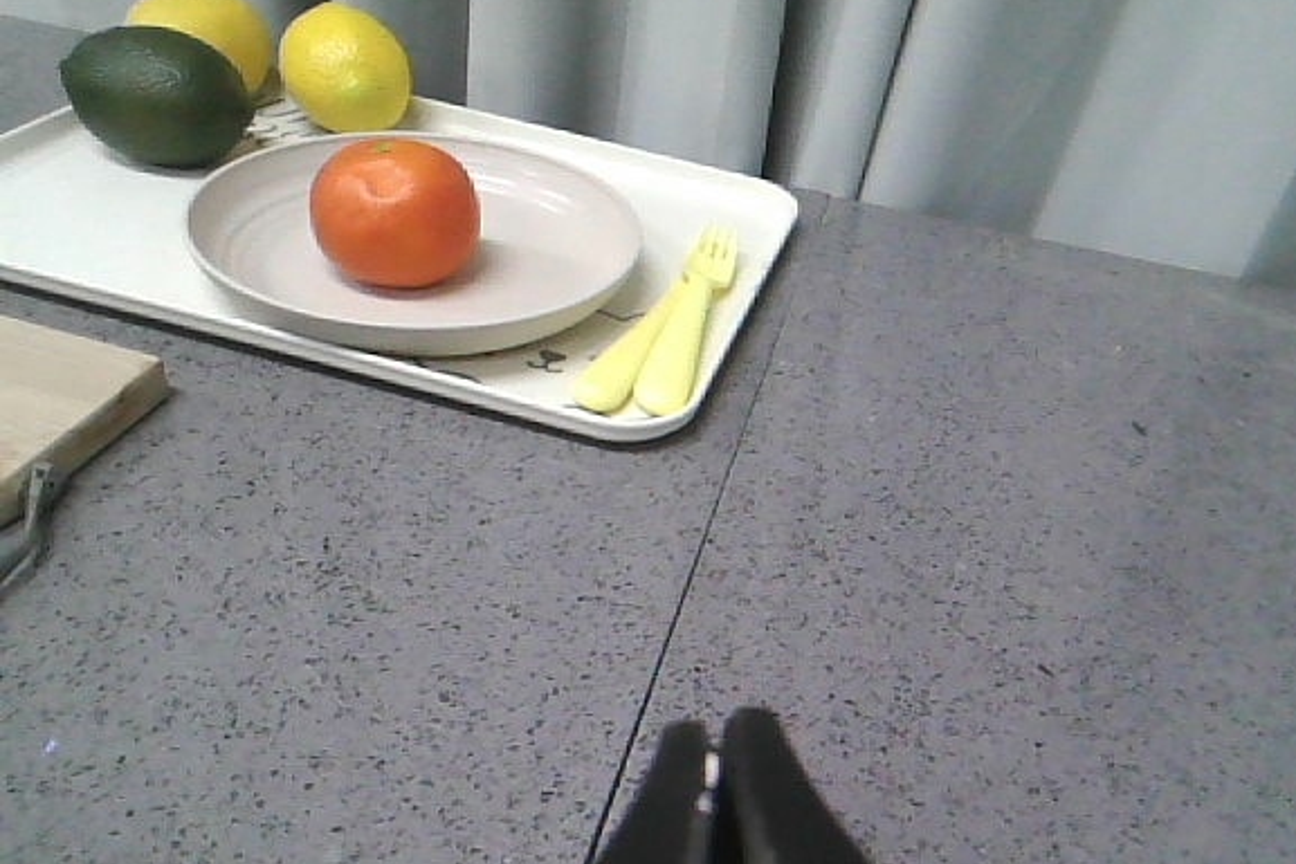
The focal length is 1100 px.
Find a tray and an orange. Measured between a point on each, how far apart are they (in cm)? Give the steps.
Tray: pixel (93, 225), depth: about 51.3 cm
Orange: pixel (391, 198), depth: about 45.5 cm
Gap across the image: about 15.5 cm
Depth gap = 51.3 - 45.5 = 5.8 cm
Straight-line distance = sqrt(gap across the image^2 + depth gap^2) = sqrt(15.5^2 + 5.8^2) = 16.5 cm
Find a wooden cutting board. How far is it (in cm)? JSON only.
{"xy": [72, 389], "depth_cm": 38.7}
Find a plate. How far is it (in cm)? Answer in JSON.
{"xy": [562, 241], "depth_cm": 54.5}
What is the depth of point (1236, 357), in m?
0.551
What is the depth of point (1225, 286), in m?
0.620
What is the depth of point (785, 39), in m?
0.622
